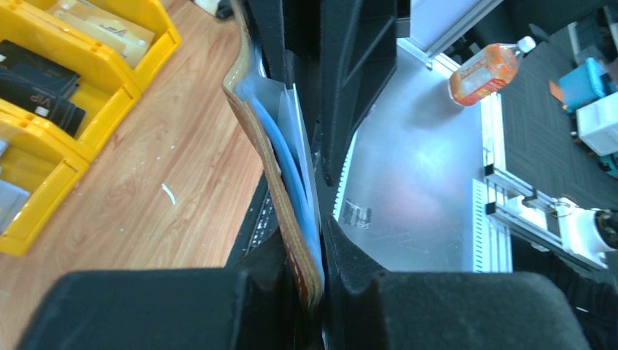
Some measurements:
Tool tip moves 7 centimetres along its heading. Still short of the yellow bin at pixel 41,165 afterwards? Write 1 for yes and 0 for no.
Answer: 1
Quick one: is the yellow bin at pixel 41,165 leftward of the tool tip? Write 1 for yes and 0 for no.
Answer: 1
